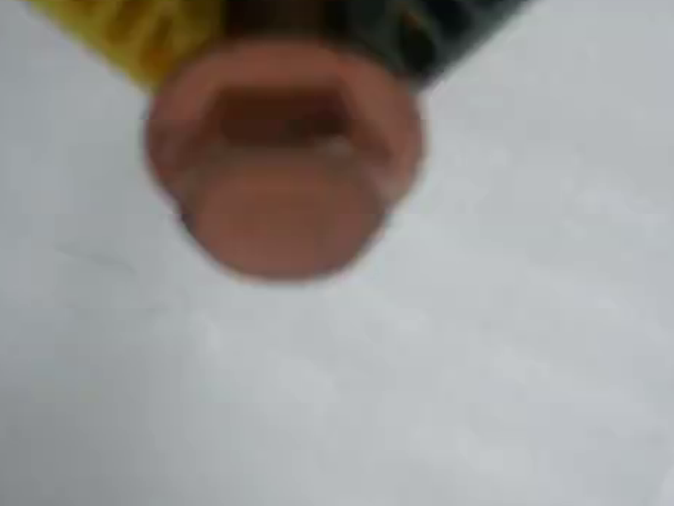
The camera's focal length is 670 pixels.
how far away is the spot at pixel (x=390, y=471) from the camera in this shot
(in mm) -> 209 millimeters
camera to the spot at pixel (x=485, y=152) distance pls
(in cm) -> 19.9 centimeters
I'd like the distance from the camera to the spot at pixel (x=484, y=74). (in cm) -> 19.6 centimeters
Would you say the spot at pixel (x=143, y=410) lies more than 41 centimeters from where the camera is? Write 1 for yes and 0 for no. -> 0
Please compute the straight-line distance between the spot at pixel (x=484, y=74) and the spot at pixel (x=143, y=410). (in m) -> 0.143 meters
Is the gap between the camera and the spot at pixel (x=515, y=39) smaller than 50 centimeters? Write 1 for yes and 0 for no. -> 1
